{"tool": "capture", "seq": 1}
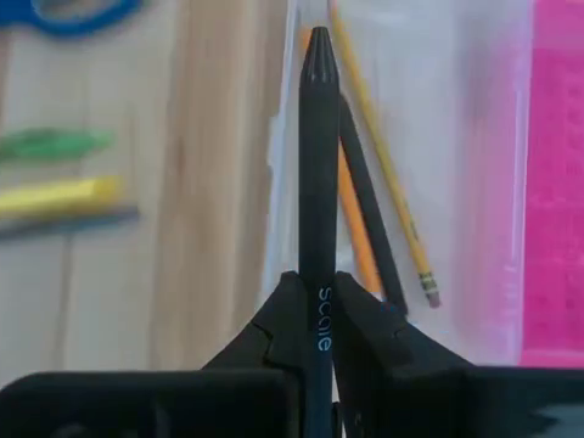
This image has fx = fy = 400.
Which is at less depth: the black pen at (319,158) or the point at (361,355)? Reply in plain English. The point at (361,355), it seems.
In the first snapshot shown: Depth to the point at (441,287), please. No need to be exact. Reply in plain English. I'd say 23 centimeters.
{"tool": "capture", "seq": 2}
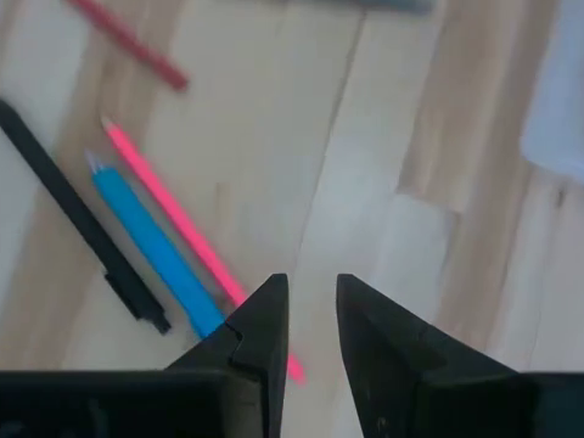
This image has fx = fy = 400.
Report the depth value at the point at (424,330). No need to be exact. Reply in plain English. Maybe 7 centimeters.
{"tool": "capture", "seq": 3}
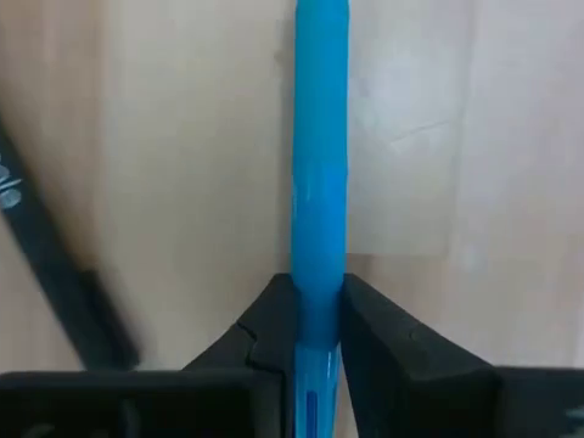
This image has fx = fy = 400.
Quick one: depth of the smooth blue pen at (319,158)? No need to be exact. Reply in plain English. Maybe 9 centimeters.
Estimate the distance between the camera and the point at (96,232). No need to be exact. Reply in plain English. Depth: 10 centimeters.
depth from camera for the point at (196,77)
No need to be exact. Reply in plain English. It's roughly 9 centimeters from the lens.
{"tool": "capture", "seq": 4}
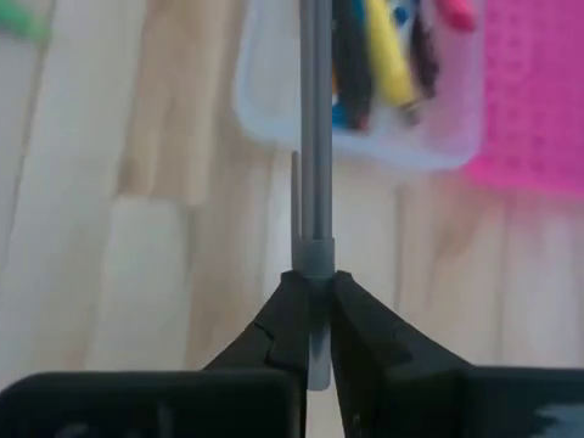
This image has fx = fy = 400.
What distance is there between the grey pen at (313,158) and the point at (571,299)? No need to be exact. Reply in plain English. 25 centimeters
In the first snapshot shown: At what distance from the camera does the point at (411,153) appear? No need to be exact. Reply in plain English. About 24 centimeters.
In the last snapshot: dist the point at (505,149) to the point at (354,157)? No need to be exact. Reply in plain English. About 10 centimeters.
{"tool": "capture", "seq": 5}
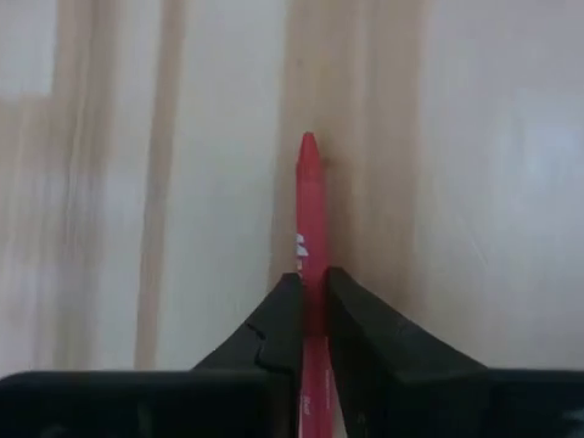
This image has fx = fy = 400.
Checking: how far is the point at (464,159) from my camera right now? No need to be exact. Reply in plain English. Looks like 9 centimeters.
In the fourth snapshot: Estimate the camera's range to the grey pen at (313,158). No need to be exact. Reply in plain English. The depth is 10 centimeters.
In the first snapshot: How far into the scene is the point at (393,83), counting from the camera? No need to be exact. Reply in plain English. The depth is 24 centimeters.
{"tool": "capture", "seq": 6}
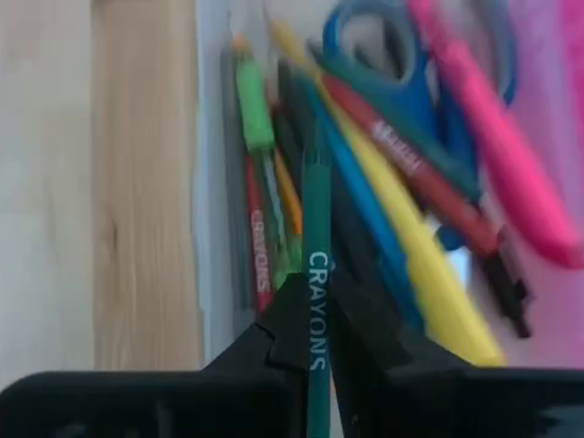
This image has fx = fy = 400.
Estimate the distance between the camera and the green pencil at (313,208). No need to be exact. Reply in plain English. It's about 11 centimeters away.
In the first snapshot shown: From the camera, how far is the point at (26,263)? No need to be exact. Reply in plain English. It's 20 centimeters away.
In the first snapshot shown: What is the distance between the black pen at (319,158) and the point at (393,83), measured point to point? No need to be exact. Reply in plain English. ~17 centimeters
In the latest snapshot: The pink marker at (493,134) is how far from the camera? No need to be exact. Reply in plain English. Roughly 14 centimeters.
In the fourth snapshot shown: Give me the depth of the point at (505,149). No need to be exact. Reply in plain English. About 26 centimeters.
